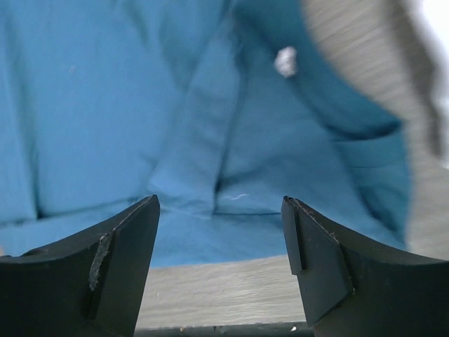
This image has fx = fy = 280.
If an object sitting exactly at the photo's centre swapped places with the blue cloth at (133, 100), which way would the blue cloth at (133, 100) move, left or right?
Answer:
right
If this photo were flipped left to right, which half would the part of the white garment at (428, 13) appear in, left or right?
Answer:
left
